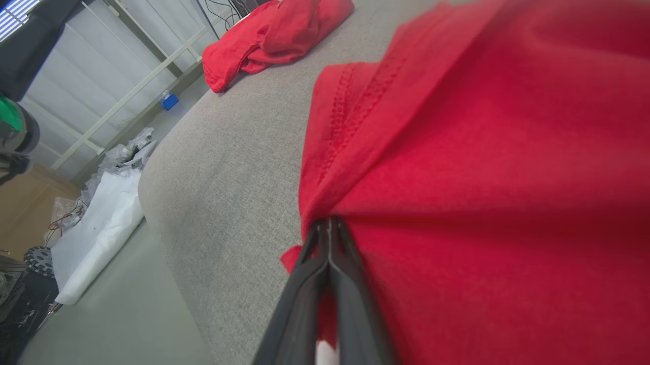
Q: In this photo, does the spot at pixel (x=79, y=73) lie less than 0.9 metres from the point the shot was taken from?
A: nope
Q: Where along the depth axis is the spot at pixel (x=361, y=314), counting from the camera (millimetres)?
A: 61
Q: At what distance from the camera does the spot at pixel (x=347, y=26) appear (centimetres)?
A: 25.2
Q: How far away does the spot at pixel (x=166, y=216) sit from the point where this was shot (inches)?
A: 9.7
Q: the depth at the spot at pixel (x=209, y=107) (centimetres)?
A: 33.8
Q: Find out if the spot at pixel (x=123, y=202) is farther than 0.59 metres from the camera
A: yep
